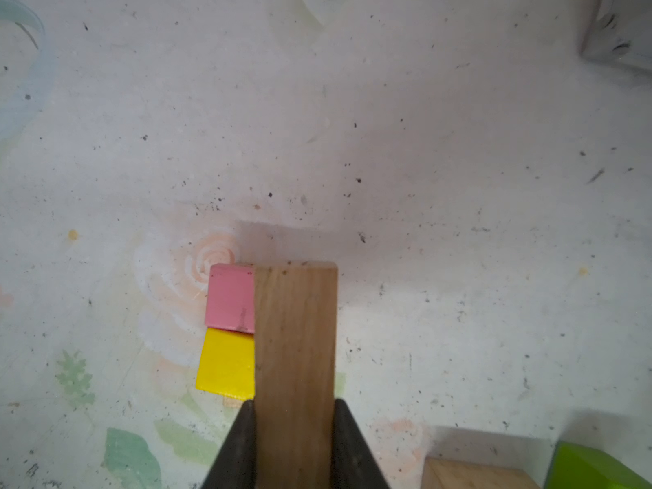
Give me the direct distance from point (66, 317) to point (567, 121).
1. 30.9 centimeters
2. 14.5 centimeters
1.
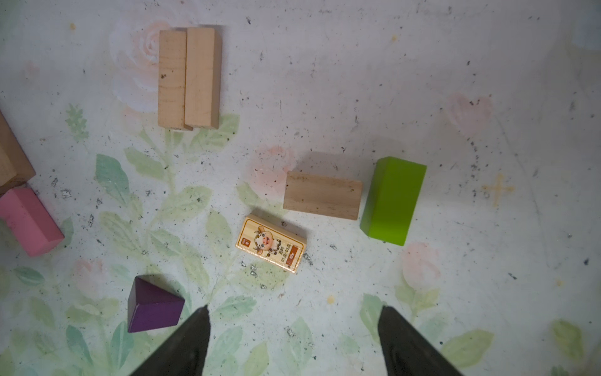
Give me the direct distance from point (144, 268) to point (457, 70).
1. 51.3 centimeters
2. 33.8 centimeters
2.
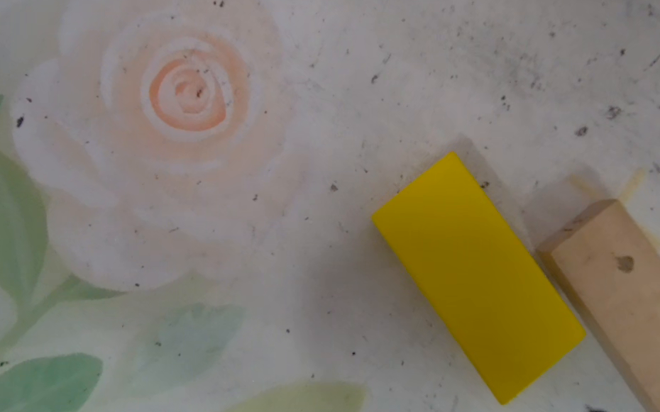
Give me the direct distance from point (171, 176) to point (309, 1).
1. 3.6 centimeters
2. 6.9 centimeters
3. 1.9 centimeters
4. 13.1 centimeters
2.
